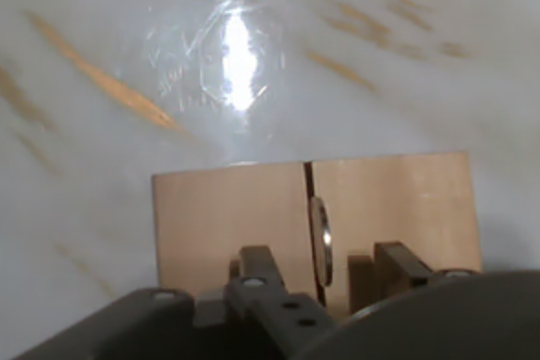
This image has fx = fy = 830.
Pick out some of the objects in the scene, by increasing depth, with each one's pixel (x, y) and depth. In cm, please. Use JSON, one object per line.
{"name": "wooden block", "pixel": [202, 219], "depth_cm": 24.6}
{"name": "wooden block", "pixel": [425, 202], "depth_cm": 24.7}

